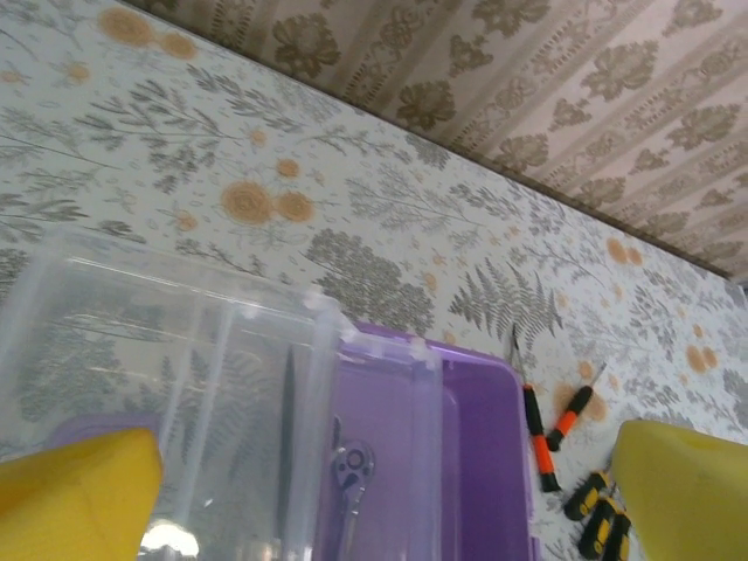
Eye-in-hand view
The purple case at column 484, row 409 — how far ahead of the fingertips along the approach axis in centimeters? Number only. 21.1
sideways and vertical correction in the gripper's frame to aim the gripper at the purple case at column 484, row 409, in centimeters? right: 8.2 and down: 17.7
